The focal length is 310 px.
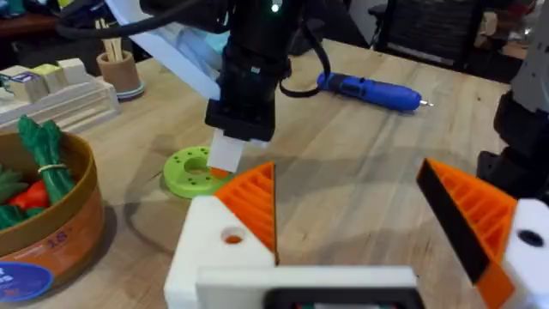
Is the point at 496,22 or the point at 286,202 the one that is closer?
the point at 286,202

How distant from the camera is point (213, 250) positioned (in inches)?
5.73

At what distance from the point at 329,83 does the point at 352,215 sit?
34.1 cm

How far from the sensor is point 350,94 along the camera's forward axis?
2.086ft

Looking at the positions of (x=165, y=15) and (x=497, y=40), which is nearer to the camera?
(x=165, y=15)

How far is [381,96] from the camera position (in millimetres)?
604

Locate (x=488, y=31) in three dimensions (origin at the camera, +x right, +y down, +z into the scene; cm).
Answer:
(110.4, -64.4, 159.1)

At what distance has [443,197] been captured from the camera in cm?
14.8

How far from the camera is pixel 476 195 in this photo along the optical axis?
13.7cm

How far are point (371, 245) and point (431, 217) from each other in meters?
0.10

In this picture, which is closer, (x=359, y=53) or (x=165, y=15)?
(x=165, y=15)

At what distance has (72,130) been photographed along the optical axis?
0.47 meters

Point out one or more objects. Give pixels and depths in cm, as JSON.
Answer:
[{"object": "tan cup", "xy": [121, 72], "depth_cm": 53.6}, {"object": "bucket", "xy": [47, 227], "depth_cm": 23.7}, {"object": "white holder", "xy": [210, 250], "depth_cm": 14.6}]

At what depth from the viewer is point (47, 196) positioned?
28.7 cm

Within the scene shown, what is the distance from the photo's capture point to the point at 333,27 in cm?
177.6

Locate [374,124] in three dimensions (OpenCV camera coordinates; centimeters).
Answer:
(18.7, -6.1, 57.0)

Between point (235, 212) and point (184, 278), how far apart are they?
0.152 ft

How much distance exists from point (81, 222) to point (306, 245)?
22.1 centimetres
